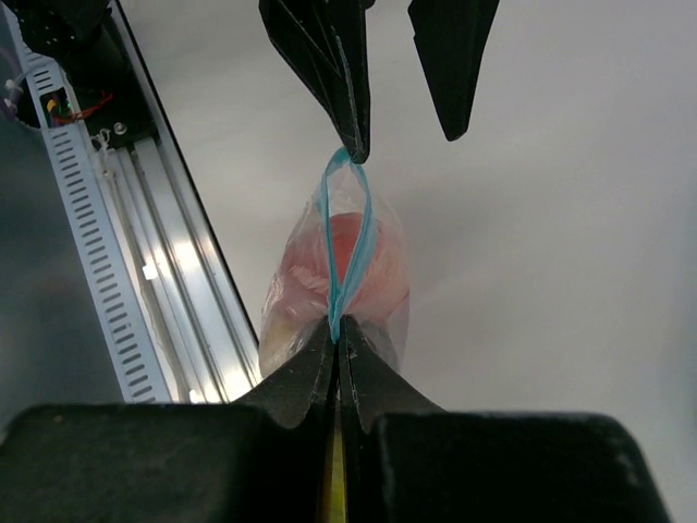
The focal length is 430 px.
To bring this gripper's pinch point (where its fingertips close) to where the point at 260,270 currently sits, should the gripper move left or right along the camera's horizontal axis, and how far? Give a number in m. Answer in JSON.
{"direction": "left", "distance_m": 0.084}

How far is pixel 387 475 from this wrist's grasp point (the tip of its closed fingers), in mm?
115

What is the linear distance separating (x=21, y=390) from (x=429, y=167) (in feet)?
1.495

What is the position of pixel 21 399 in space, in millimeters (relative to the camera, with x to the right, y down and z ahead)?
(-299, 123, 386)

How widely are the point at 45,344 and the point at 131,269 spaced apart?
10.3cm

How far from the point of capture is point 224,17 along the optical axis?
1.738 feet

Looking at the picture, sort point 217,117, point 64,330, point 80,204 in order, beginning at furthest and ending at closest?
point 217,117 > point 80,204 > point 64,330

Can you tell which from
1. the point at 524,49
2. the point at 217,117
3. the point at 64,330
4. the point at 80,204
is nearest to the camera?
the point at 64,330

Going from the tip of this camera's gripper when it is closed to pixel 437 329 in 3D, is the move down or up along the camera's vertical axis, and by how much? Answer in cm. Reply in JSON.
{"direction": "down", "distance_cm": 4.2}

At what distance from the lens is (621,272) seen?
1.415ft

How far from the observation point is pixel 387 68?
1.667 feet

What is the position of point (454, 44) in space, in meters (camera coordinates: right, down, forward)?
(0.049, -0.101, 0.194)

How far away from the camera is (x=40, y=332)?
1.328ft

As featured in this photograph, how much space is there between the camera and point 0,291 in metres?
0.417

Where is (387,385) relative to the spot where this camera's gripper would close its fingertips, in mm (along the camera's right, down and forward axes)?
(12, 4, -63)

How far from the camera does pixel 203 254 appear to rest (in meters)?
0.432

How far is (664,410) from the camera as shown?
1.282ft

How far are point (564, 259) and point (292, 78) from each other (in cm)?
36.5

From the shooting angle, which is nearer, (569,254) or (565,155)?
(569,254)

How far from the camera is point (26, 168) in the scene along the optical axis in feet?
1.511

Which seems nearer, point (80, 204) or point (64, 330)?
point (64, 330)

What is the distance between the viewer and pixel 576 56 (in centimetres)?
51.9

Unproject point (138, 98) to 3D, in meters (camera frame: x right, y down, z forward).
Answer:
(-0.237, -0.188, 0.478)

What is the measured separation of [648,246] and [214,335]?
0.451 meters

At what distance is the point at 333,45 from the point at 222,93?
36.2 cm

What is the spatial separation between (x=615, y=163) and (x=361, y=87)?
419mm

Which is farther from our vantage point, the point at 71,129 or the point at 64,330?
the point at 71,129
